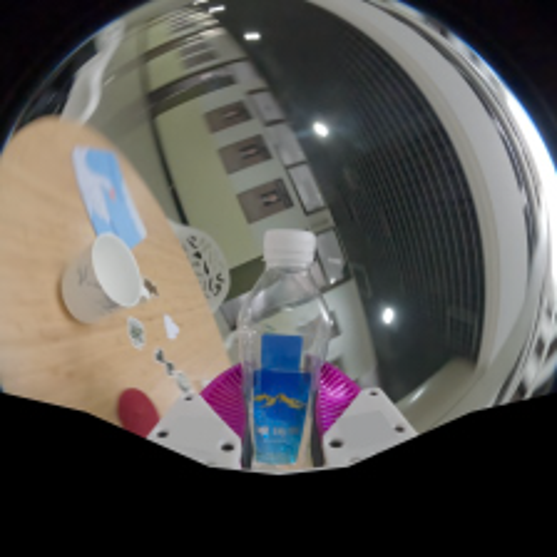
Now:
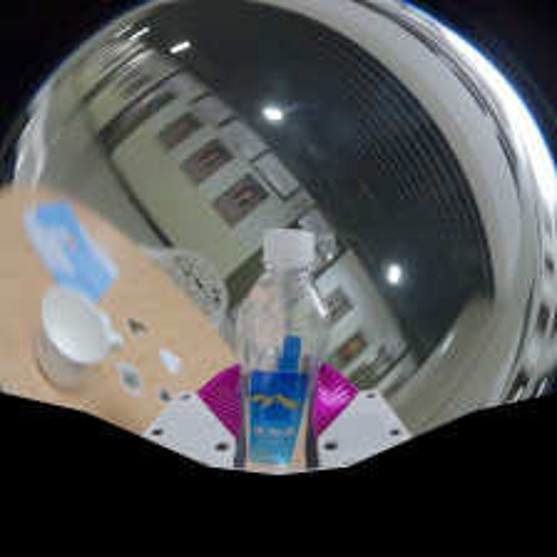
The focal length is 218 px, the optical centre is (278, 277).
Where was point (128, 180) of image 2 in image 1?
[162, 146]
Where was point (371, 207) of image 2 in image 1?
[388, 247]
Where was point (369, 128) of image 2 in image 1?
[411, 171]
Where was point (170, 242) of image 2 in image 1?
[187, 220]
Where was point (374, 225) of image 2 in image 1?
[385, 264]
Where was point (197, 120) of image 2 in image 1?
[247, 112]
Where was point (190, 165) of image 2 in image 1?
[227, 152]
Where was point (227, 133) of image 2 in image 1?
[271, 133]
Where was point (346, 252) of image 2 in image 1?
[350, 281]
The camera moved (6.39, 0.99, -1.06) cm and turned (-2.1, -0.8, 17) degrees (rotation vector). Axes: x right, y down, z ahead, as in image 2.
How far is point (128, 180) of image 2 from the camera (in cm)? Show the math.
Same point in image 1: (162, 146)
Lens distortion: too large to triangulate
Depth ~ 312.8 cm
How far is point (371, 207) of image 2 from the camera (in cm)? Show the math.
Same point in image 1: (388, 247)
Lens distortion: too large to triangulate
Depth ~ 239.1 cm
